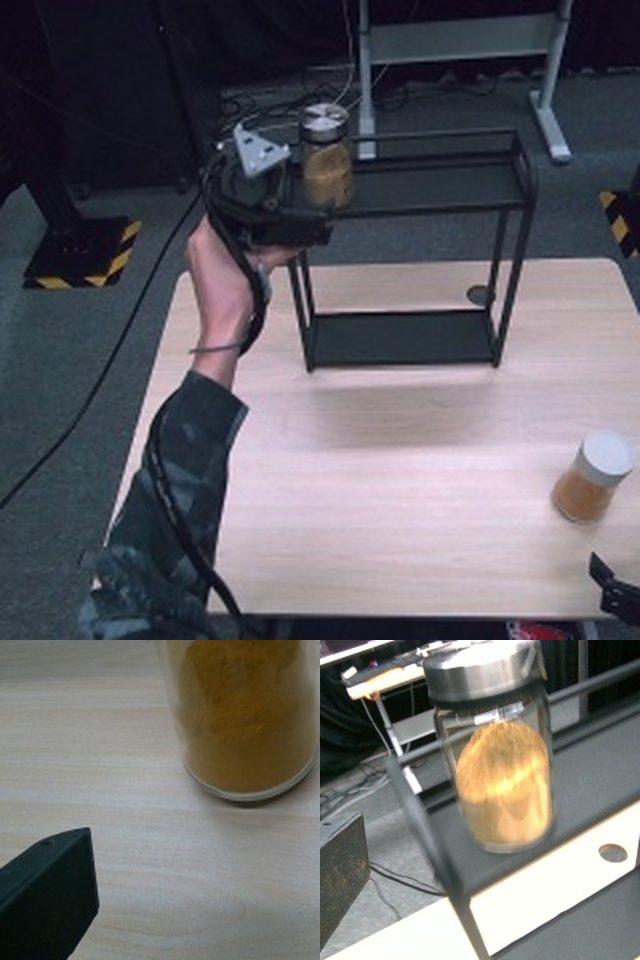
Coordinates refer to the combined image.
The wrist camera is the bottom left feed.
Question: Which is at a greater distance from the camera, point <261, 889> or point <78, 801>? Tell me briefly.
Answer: Point <78, 801> is the farther one.

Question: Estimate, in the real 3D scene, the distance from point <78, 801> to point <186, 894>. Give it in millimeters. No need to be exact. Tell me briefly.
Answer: It's about 78 mm.

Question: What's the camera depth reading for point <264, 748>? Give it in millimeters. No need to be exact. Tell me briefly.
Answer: About 132 mm.

